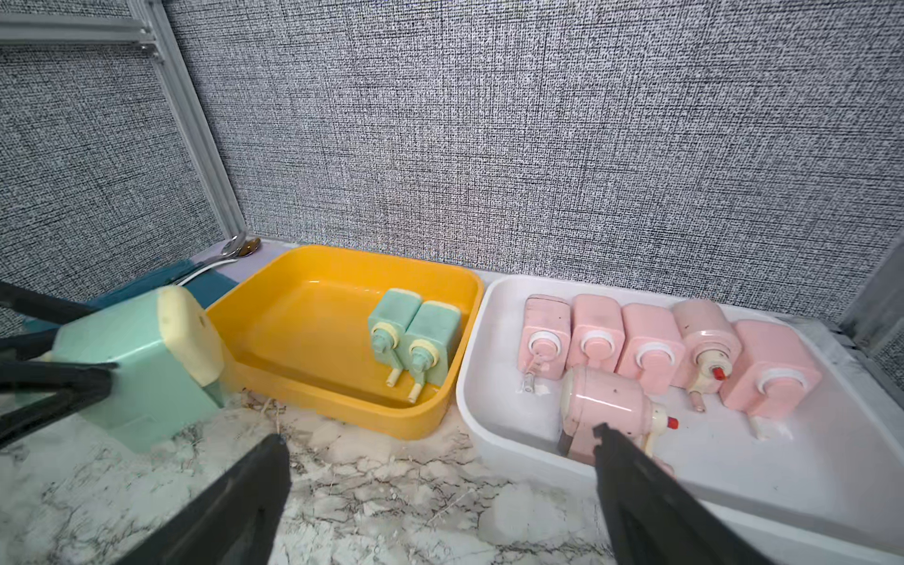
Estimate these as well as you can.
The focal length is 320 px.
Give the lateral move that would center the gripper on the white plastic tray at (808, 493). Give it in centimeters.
right by 34
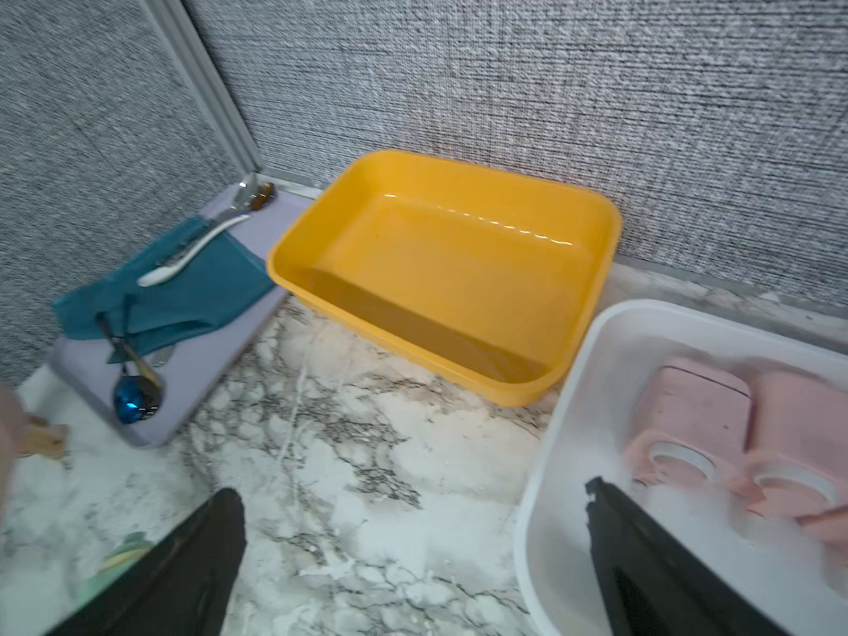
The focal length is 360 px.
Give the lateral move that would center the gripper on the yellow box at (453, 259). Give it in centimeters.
right by 5
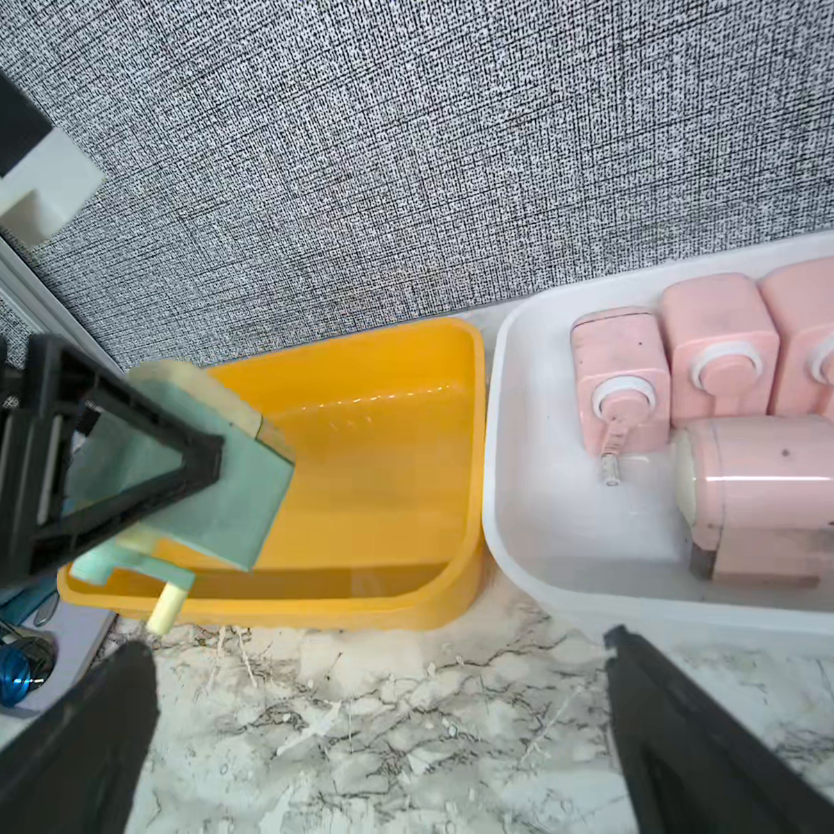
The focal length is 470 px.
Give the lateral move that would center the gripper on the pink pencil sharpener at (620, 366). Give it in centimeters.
right by 15
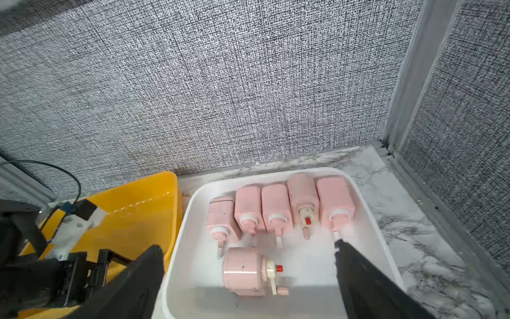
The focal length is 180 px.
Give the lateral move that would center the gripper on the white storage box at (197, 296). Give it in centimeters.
left by 10
